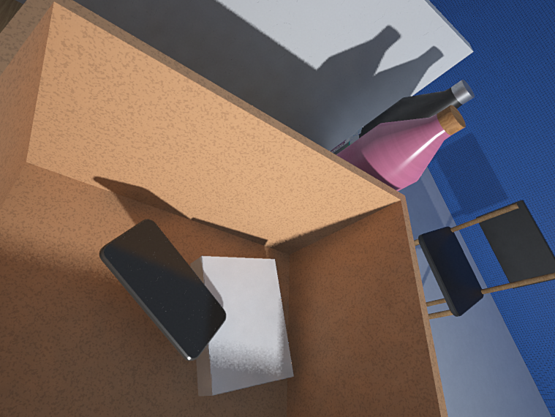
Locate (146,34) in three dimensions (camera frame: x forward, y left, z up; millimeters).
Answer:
(502, 194, 258)

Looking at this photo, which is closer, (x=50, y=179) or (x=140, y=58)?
(x=140, y=58)

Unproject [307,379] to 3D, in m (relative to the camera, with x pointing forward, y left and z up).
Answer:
(0.437, -0.039, -0.220)

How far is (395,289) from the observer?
0.38 m

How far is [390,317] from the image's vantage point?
370mm

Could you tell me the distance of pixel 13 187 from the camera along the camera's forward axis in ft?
1.18

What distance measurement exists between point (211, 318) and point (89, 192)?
8.26 inches

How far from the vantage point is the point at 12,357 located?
0.999 ft

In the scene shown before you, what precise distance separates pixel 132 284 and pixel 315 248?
271 mm

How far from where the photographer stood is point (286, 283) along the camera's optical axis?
0.54 metres

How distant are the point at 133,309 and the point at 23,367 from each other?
0.11m

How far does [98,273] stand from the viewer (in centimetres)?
37.6

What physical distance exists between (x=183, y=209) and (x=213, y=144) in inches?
5.64

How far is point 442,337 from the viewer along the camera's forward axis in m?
2.34

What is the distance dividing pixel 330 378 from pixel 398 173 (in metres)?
0.26

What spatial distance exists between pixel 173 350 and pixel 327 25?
48.8 centimetres

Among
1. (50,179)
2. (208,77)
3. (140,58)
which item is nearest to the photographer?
(140,58)

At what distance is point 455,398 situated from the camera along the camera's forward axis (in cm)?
214.8

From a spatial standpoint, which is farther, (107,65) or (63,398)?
(63,398)

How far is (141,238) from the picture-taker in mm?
363

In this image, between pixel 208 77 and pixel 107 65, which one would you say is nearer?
pixel 107 65

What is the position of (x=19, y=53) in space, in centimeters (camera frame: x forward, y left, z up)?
(20.3, 15.5, 9.3)

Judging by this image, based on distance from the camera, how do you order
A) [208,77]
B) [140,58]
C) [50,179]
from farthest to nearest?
[208,77]
[50,179]
[140,58]
